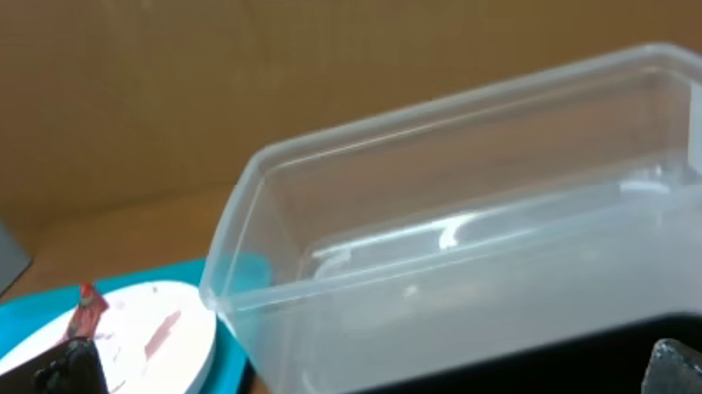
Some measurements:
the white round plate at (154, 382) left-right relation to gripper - left
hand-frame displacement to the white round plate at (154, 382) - left 0.146 m, down 0.217 m, forward 0.206 m
